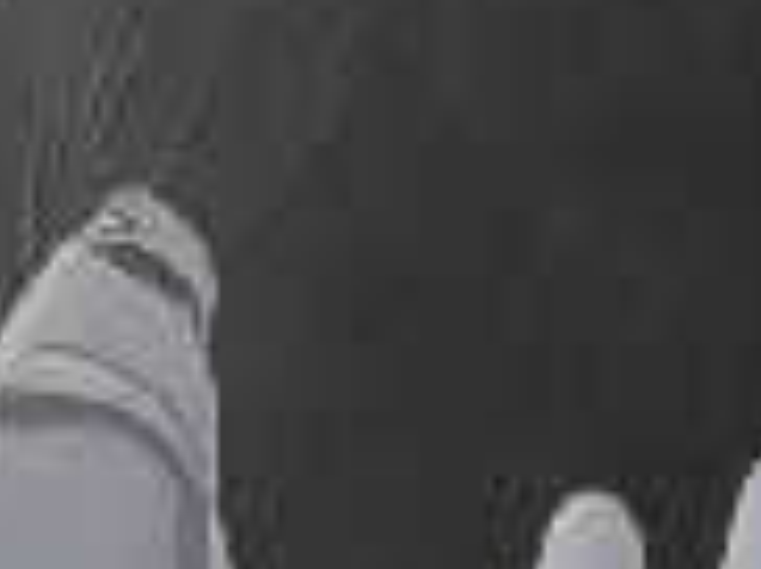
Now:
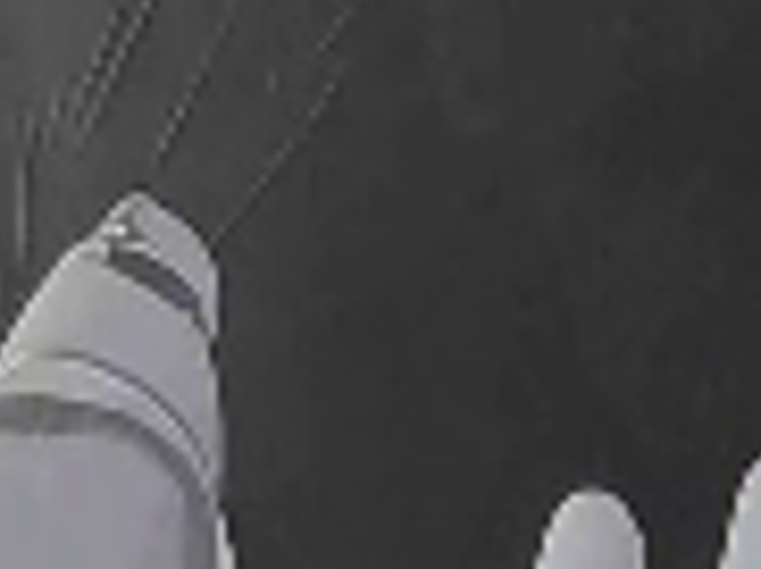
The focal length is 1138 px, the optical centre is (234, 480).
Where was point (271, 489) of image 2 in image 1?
[274, 493]
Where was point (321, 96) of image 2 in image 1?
[330, 105]
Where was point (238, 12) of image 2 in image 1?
[247, 21]
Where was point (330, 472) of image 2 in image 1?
[338, 483]
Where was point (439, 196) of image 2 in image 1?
[448, 207]
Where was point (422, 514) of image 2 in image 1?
[430, 526]
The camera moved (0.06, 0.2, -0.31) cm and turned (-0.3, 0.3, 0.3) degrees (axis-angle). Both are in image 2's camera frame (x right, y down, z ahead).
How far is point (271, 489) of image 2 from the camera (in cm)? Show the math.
Match in image 1: (274, 493)
Lens distortion: small
With the camera's turn undone = (274, 493) rotated by (0.3, -0.3, -0.3) degrees = (268, 487)
Parallax in x = 268 - 271 = -3 px, too small to triangulate
Depth ≈ 92.5 cm
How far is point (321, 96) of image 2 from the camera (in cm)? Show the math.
Match in image 1: (330, 105)
Lens distortion: too large to triangulate
Depth ≈ 98.7 cm
